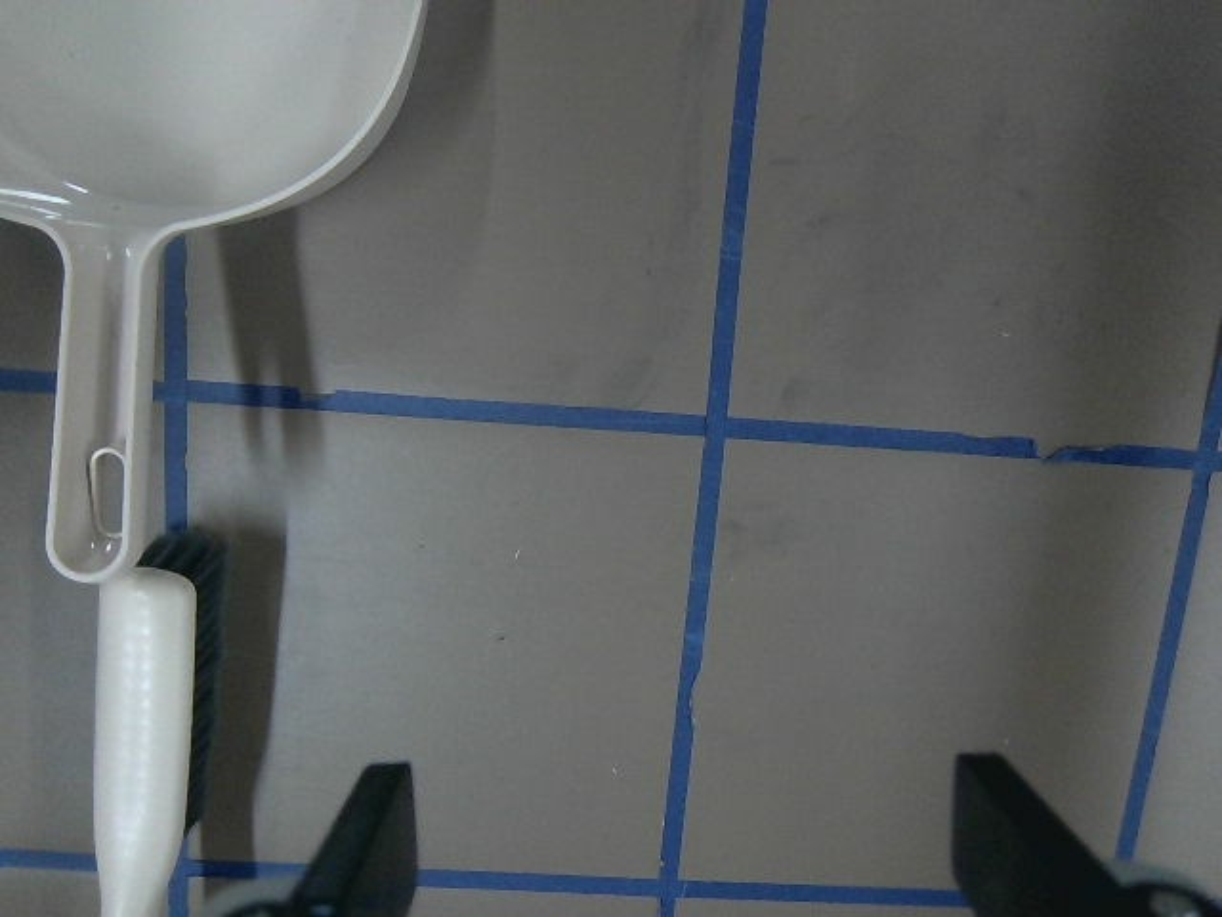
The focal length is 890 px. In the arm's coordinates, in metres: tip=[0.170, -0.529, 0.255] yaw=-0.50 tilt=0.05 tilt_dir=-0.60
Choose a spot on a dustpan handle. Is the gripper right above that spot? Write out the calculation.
Dustpan handle: pixel (107, 325)
Spot straight below the gripper: (617, 528)
Offset right in the image ≈ -0.183 m
Offset up in the image ≈ 0.094 m
Image right, in the arm's axes = (cos(yaw), sin(yaw)) = (cos(-0.50), sin(-0.50)) = (0.878, -0.479)
Image up, in the arm's axes = (-sin(yaw), cos(yaw)) = (0.479, 0.878)
Move = offset right · image right + offset up · image up = -0.183 · (0.878, -0.479) + 0.094 · (0.479, 0.878) = (-0.116, 0.170) m
New position = tip + move = (0.170, -0.529) + (-0.116, 0.170) = (0.054, -0.359) m
Length of the move = √((-0.116)² + 0.170²) = 0.206 m
Lined up (within 0.02 m)? 0.206 ≥ 0.02, so no
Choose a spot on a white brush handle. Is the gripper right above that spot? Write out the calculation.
White brush handle: pixel (146, 616)
Spot straight below the gripper: (617, 528)
Offset right in the image ≈ -0.187 m
Offset up in the image ≈ -0.018 m
Image right, in the arm's axes = (cos(yaw), sin(yaw)) = (cos(-0.50), sin(-0.50)) = (0.878, -0.479)
Image up, in the arm's axes = (-sin(yaw), cos(yaw)) = (0.479, 0.878)
Move = offset right · image right + offset up · image up = -0.187 · (0.878, -0.479) + (-0.018) · (0.479, 0.878) = (-0.173, 0.074) m
New position = tip + move = (0.170, -0.529) + (-0.173, 0.074) = (-0.003, -0.455) m
Length of the move = √((-0.173)² + 0.074²) = 0.188 m
Lined up (within 0.02 m)? 0.188 ≥ 0.02, so no
